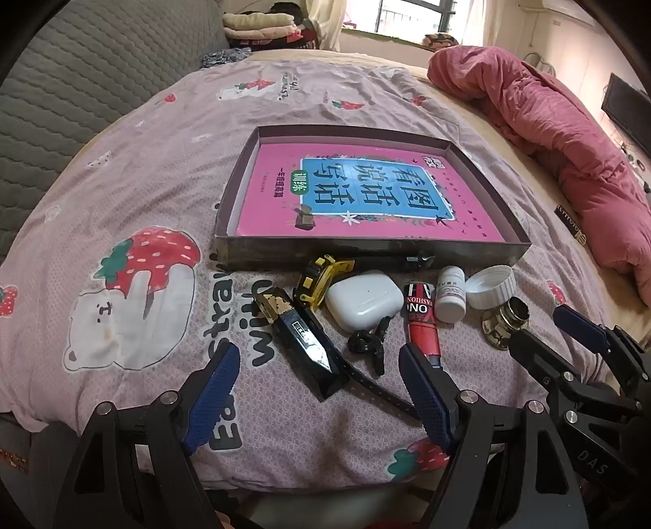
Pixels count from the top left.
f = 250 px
How much distance lies between the pink book at (x=358, y=195) and the brass jar at (x=505, y=324), point to point? -> My estimate is 0.190 m.
What's the as-the-crow-flies distance from the red tube at (x=421, y=322) to the black clip at (x=368, y=344)? -> They're about 0.048 m apart.
From the white earbud case at (x=364, y=299), how far is the yellow tape measure at (x=320, y=279)? -> roughly 0.038 m
camera to the white ribbed lid at (x=492, y=285) distance pls -> It's 0.182 m away.
Distance of the small white bottle at (x=450, y=297) from the lens? -> I'd say 0.177 m.
